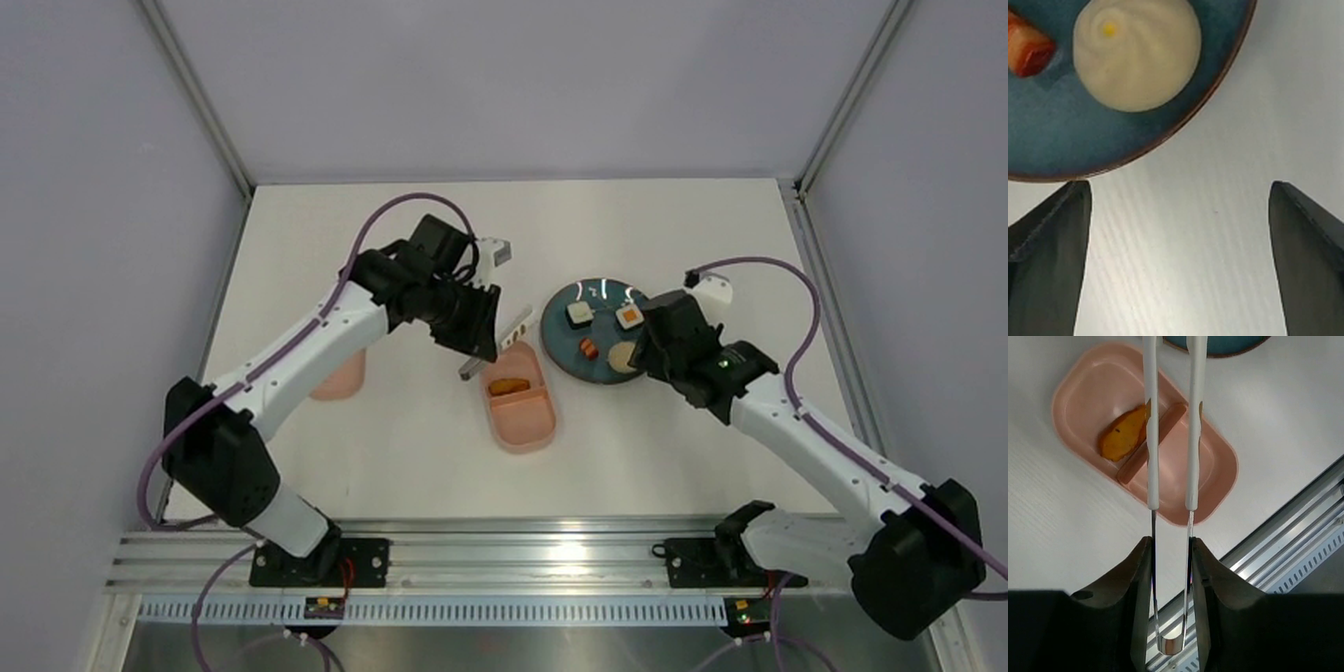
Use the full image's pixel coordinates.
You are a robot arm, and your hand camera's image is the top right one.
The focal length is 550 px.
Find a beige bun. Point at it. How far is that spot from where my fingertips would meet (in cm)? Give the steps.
Where the fingertips would meet: pixel (1177, 195), depth ≈ 14.9 cm
Beige bun: pixel (1137, 44), depth ≈ 22.3 cm
Forward = object depth - fingertip depth = 22.3 - 14.9 = 7.4 cm
Right of the fingertips ≈ -1.7 cm
Down from the fingertips ≈ -5.2 cm
Distance = √(forward² + right² + down²) = √(7.4² + (-1.7)² + (-5.2)²) = 9.2 cm
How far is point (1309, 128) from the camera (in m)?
0.262
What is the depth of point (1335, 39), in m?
0.257
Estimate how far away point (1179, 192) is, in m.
0.277
